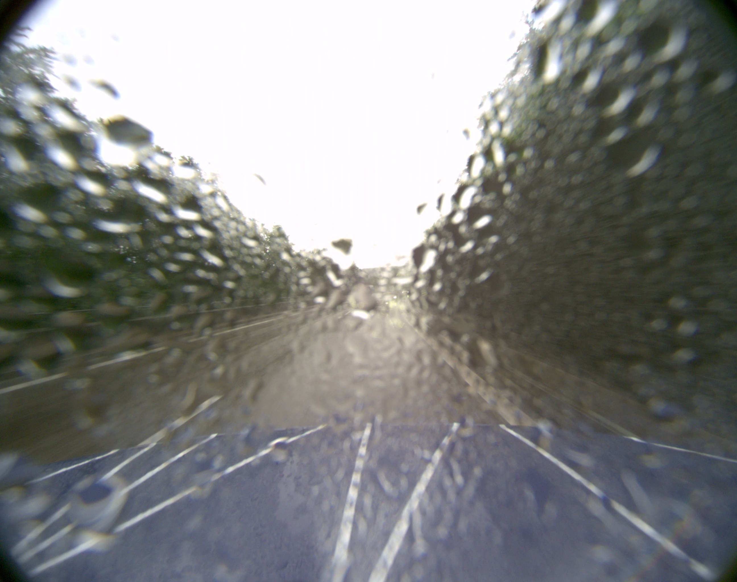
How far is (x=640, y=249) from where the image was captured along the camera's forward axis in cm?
337

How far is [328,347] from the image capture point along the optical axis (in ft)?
25.8

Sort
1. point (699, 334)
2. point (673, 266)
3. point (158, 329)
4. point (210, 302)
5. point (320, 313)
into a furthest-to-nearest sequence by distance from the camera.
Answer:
point (210, 302)
point (320, 313)
point (158, 329)
point (673, 266)
point (699, 334)

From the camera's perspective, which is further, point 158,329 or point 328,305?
point 328,305

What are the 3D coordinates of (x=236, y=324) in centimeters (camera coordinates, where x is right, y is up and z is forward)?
(-703, -161, 1362)

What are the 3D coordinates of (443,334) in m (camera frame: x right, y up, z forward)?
(2.51, -1.41, 8.89)

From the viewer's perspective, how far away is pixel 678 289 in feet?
9.49

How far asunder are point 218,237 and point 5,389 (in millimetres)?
23754

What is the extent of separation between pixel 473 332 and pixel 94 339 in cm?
1112

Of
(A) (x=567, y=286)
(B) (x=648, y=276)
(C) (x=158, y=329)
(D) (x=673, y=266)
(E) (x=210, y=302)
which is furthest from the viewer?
(E) (x=210, y=302)

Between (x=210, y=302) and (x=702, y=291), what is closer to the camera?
(x=702, y=291)

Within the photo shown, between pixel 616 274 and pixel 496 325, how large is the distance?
3.20 m

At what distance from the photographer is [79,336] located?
277 inches

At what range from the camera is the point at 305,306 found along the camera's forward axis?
26160 millimetres

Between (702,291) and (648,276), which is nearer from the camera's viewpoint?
(702,291)

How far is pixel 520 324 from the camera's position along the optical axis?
222 inches

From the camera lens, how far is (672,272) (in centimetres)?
297

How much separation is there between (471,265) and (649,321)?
7129mm

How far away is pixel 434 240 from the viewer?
900 inches

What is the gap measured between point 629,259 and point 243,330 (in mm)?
13196

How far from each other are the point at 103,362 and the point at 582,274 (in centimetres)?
1093

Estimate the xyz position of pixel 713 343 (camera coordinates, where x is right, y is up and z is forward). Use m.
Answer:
(3.21, -0.47, 2.42)

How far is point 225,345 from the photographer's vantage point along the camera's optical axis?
29.3 feet
